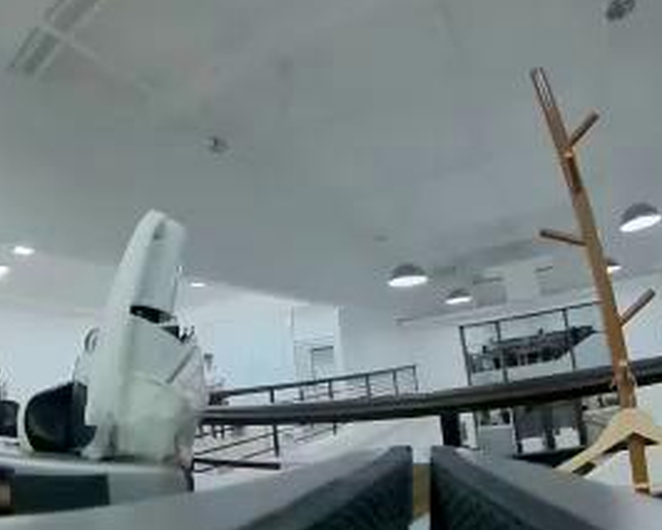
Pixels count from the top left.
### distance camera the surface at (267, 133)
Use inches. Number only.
150.6

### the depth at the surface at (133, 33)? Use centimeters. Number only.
261.9

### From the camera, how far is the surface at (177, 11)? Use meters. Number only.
2.495

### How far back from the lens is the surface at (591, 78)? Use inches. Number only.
110.8

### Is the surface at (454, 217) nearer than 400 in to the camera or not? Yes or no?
Yes.

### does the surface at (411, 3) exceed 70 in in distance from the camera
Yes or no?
Yes.

